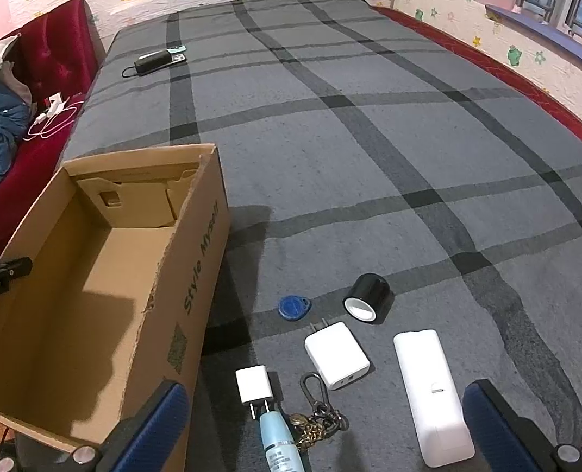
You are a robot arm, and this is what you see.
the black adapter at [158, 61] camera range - 847 mm
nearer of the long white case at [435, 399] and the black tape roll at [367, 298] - The long white case
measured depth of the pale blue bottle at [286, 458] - 212 mm
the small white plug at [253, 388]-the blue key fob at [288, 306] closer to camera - The small white plug
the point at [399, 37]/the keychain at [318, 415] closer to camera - The keychain at [318, 415]
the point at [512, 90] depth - 704 mm
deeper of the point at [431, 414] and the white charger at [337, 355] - The white charger at [337, 355]
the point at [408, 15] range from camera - 1522 mm
